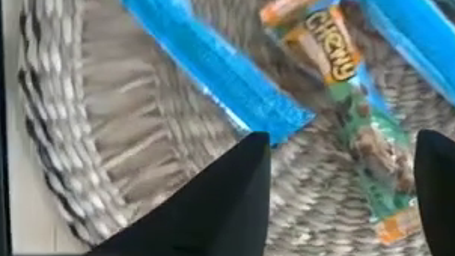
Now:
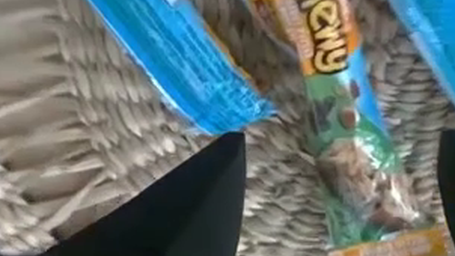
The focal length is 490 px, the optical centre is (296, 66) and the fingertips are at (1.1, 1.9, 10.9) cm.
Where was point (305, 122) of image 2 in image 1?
[336, 127]
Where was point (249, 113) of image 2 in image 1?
[295, 120]
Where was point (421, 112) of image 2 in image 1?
[418, 106]
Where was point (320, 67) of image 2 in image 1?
[337, 77]
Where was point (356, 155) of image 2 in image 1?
[375, 137]
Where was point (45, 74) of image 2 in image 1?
[148, 126]
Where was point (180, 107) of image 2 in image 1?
[246, 126]
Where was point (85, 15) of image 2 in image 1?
[171, 79]
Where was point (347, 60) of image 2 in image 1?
[354, 70]
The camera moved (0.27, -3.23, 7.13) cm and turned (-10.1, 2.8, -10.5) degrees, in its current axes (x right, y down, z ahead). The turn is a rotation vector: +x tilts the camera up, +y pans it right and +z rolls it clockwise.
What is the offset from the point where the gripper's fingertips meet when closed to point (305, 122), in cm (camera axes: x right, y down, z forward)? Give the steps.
Match in image 1: (336, 127)
Lens distortion: small
Corrected for the turn = (336, 127) rotated by (10.1, -2.8, 10.5) degrees = (308, 45)
Shift in y = 45 - 122 = -77 px
Pixels from centre = 45 - 66 = -21 px
Depth = (focal length · move down - pixels from centre · move ahead) / shift = (490 · (-3.23) - (-21) · 7.13) / (-77) = (-1582.7 - (-149.73)) / (-77) = -1432.97 / (-77) = 18.6 cm
Right of the camera = (x - centre x) · depth / focal length = (305 - 296) · 18.6 / 490 = 0.3 cm
Down from the camera = (y - centre y) · depth / focal length = (122 - 66) · 18.6 / 490 = 2.1 cm
Offset = (right, down, depth) - fingertips = (0.3, 2.1, 18.6) - (1.1, 1.9, 10.9) = (-0.8, 0.2, 7.7) cm
Between the fingers? no
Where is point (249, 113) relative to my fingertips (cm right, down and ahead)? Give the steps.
Match in image 1: (295, 120)
Lens distortion: small
Corrected for the turn = (295, 120) rotated by (10.1, -2.8, 10.5) degrees = (269, 31)
Shift in y = 31 - 113 = -82 px
Pixels from centre = 31 - 66 = -35 px
Depth = (focal length · move down - pixels from centre · move ahead) / shift = (490 · (-3.23) - (-35) · 7.13) / (-82) = (-1582.7 - (-249.55)) / (-82) = -1333.15 / (-82) = 16.3 cm
Right of the camera = (x - centre x) · depth / focal length = (249 - 296) · 16.3 / 490 = -1.6 cm
Down from the camera = (y - centre y) · depth / focal length = (113 - 66) · 16.3 / 490 = 1.6 cm
Offset = (right, down, depth) - fingertips = (-1.6, 1.6, 16.3) - (1.1, 1.9, 10.9) = (-2.7, -0.3, 5.4) cm
Between the fingers? no
